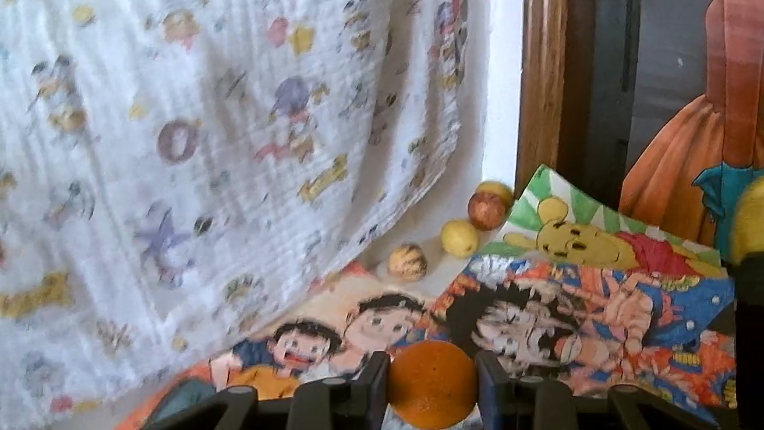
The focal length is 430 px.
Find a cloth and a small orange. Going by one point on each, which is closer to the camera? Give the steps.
Cloth: at (213, 70), depth ≈ 29.8 cm
Small orange: at (433, 377), depth ≈ 13.9 cm
Compare the depths: 13.9 < 29.8
Closer: small orange
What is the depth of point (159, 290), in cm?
31.3
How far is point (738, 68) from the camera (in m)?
0.65
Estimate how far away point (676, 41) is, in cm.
70.3
